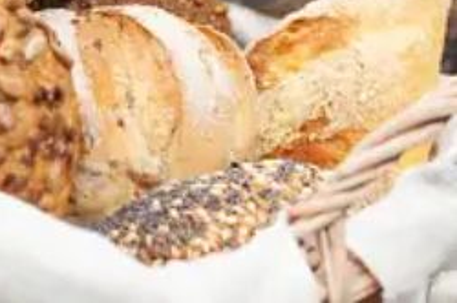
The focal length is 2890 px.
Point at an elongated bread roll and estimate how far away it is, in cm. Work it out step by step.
Location: (152, 101)
Edges: (119, 8), (180, 177)
Span in pixels = √((180 − 119)² + (177 − 8)²) = 180 px
Physical span ≈ 5.5 cm
Depth = focal length × physical span ÷ span in pixels = 2890 × 5.5 ÷ 180 = 88.3 cm
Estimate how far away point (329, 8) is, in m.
0.96
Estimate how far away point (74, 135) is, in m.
0.85
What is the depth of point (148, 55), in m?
0.88
